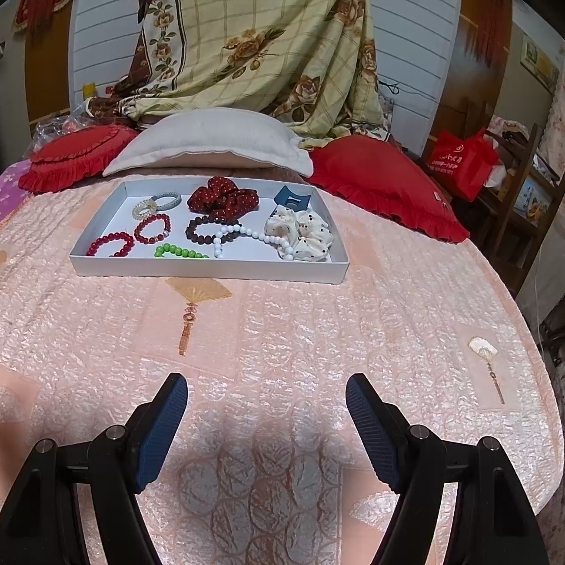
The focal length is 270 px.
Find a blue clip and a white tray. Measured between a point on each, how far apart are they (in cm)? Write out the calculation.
Blue clip: at (297, 203), depth ≈ 40.9 cm
White tray: at (244, 250), depth ≈ 33.5 cm
Offset in the image plane ≈ 12.5 cm
Depth offset = 40.9 - 33.5 = 7.4 cm
Total distance = √(offset in the image plane² + depth offset²) = √(12.5² + 7.4²) = 14.5 cm
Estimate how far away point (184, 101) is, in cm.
71.7
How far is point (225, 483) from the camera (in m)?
0.17
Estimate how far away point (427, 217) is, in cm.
44.0
